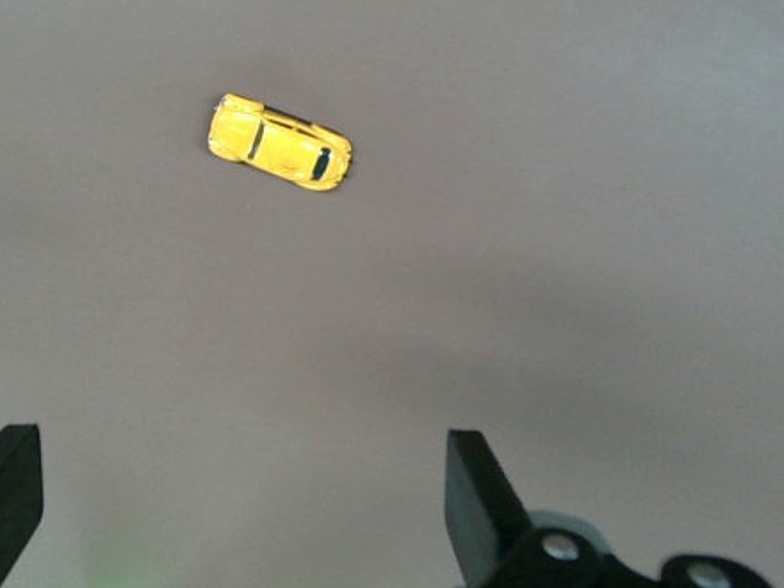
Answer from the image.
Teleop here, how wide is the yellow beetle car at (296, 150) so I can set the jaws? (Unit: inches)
1.8 inches.
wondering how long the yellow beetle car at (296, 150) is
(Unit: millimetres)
106 millimetres.
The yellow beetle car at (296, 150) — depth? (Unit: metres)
0.501 metres.
